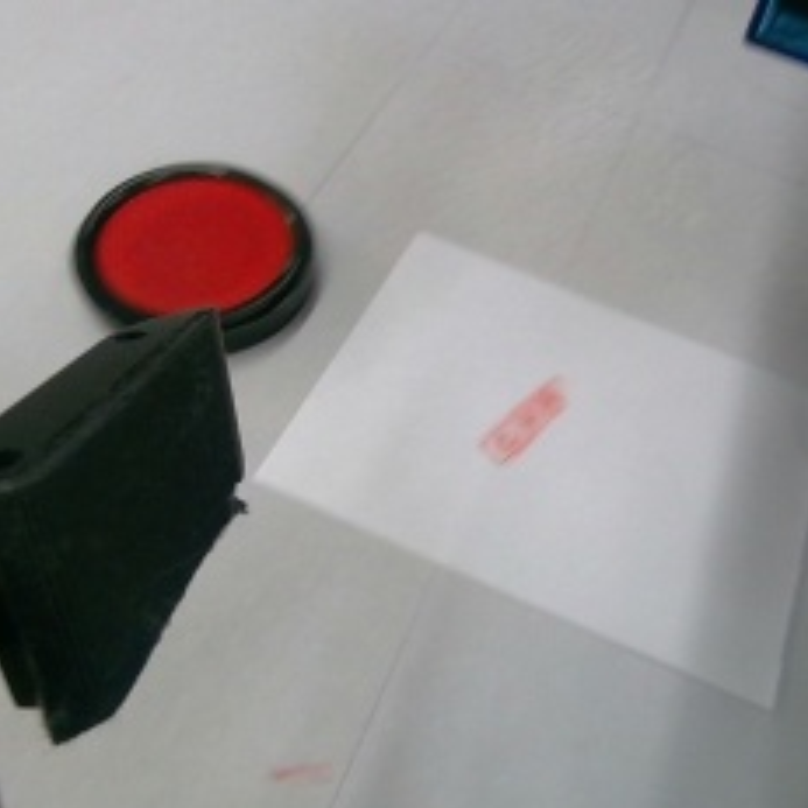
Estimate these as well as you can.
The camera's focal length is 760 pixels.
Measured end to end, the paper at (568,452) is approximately 5.9 in.
